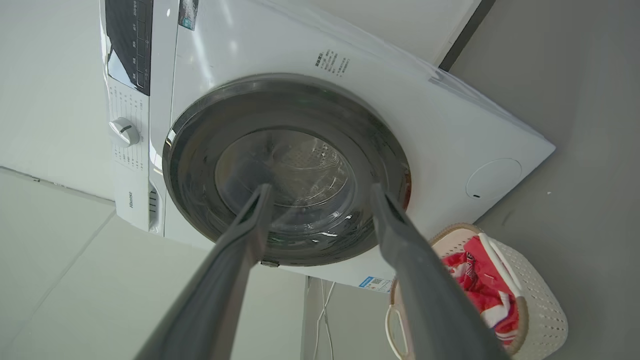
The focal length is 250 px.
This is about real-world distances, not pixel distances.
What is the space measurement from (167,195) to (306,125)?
0.381 meters

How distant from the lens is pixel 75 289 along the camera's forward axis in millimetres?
1034

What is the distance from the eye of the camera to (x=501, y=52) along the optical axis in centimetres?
72.1

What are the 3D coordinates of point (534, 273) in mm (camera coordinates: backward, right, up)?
(-417, 381, -174)

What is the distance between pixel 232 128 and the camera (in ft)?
1.380

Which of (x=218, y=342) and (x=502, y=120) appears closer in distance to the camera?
(x=218, y=342)

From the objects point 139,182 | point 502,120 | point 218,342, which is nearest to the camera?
point 218,342

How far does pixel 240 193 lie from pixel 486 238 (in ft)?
1.637

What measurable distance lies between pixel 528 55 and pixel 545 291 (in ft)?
1.927

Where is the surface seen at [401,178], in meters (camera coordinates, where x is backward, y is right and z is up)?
(-0.451, 0.153, -0.005)

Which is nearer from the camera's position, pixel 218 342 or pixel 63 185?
pixel 218 342

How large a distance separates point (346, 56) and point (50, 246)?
1.597 m

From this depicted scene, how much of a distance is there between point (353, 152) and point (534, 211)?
40.9 cm

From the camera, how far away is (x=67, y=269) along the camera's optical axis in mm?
1075

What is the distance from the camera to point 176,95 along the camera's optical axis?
41.6cm

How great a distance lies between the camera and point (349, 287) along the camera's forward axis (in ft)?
3.790

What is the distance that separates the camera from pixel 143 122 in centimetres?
45.6

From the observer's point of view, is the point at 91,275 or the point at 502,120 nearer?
the point at 502,120

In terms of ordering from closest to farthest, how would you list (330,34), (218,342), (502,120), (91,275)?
(218,342)
(330,34)
(502,120)
(91,275)

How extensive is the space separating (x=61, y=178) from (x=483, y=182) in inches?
78.56

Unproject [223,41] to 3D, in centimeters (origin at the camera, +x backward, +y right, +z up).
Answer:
(-36.1, -14.0, 19.8)

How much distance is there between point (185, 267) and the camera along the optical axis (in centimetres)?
129.2

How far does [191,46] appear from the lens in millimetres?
368
